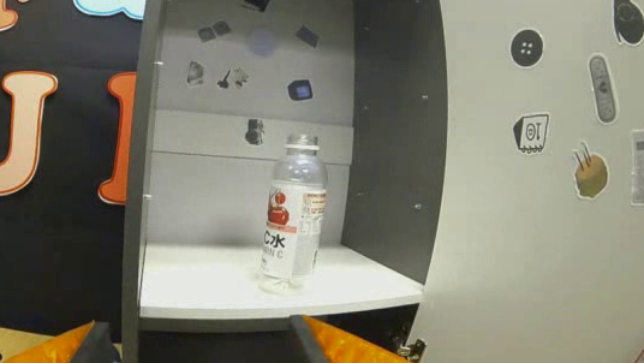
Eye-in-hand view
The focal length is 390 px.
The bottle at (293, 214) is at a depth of 41 cm.
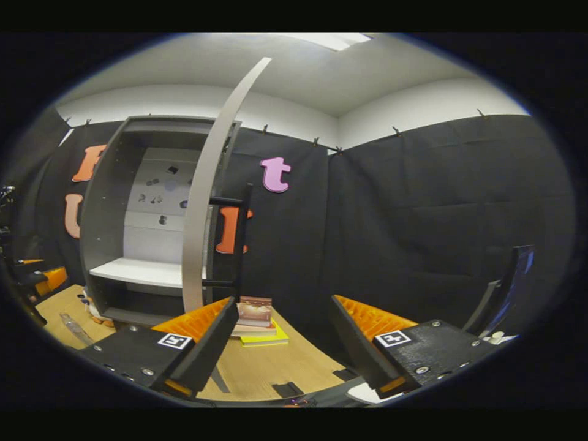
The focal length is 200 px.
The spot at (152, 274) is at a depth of 53 cm.
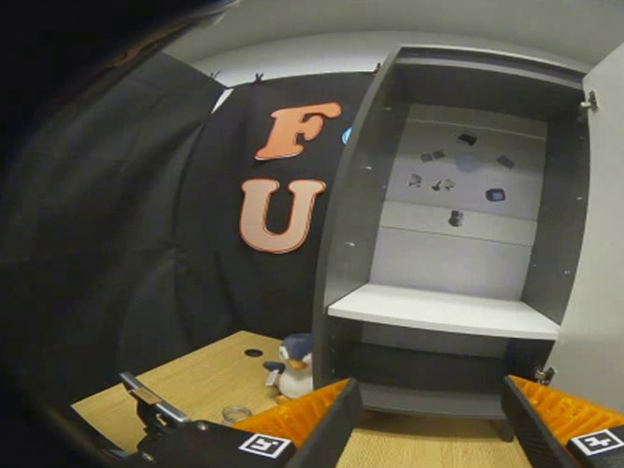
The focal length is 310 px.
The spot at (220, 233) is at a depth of 116 cm.
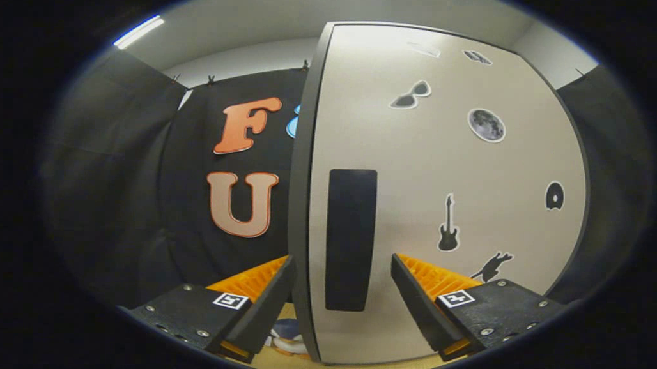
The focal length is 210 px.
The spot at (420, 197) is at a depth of 17 cm.
